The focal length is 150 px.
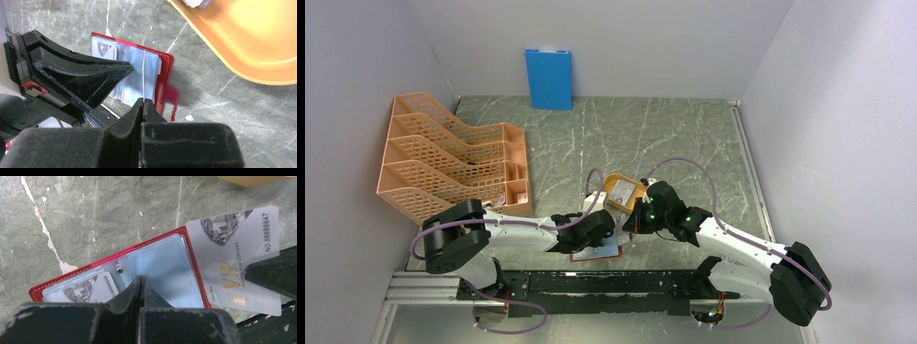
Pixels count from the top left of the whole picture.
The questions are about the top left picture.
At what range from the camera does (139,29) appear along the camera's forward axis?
0.20m

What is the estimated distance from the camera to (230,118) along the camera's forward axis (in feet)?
0.55

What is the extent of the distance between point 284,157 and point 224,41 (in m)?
0.13

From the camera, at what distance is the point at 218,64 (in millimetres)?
159

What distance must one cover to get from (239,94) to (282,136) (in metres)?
0.05

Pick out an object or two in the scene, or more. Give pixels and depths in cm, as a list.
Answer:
- yellow tray (251,52): 13.6 cm

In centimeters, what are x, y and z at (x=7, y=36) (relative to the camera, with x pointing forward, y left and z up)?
(55.2, 52.9, 17.3)

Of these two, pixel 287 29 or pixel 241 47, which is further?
pixel 241 47

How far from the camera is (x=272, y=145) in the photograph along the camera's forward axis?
14.9cm

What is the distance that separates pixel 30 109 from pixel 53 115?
20 mm

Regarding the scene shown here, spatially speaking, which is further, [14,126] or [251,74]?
[14,126]

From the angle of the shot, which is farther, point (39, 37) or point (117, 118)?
point (117, 118)

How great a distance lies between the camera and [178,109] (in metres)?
0.20

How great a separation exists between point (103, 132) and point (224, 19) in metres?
0.15

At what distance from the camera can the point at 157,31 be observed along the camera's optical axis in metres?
0.19

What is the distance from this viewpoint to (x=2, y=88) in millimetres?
105

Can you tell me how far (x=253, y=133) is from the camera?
6.16 inches

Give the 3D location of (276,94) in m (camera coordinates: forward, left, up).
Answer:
(0.137, -0.114, -0.010)
